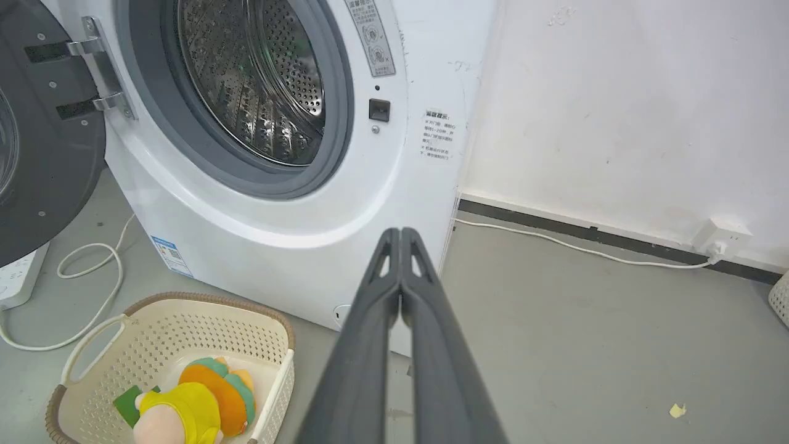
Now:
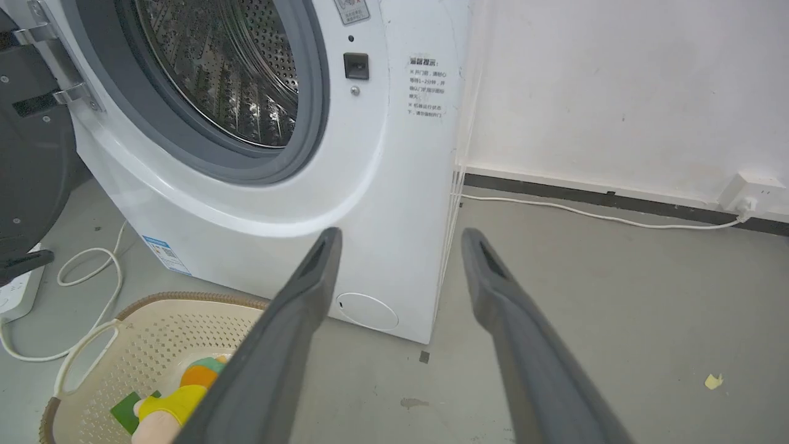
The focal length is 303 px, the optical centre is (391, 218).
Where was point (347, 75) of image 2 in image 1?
[371, 116]
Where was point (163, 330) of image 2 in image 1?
[164, 328]
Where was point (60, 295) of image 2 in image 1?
[59, 287]
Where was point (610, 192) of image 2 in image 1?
[593, 227]
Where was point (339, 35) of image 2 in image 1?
[367, 83]
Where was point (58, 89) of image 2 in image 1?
[97, 96]
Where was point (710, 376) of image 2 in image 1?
[675, 405]
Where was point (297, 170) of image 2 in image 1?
[313, 189]
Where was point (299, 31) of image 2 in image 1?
[333, 77]
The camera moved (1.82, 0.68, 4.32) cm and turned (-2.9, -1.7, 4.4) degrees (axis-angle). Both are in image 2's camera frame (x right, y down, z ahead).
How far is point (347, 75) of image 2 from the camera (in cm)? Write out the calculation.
Same point in image 1: (371, 116)
Lens distortion: small
Without the rotation = (371, 116) rotated by (2.9, 1.7, -4.4) degrees = (371, 100)
Disparity in y = 100 - 75 = 25 px
Pixels from centre = 100 - 218 = -118 px
Depth = (focal length × move down - pixels from centre × move ahead) / disparity = (303 × 0.68 - (-118) × 4.32) / 25 = (206.04 - (-509.76)) / 25 = 715.8 / 25 = 28.6 cm
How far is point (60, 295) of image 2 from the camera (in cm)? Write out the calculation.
Same point in image 1: (59, 287)
Lens distortion: too large to triangulate
Depth ≈ 67.1 cm
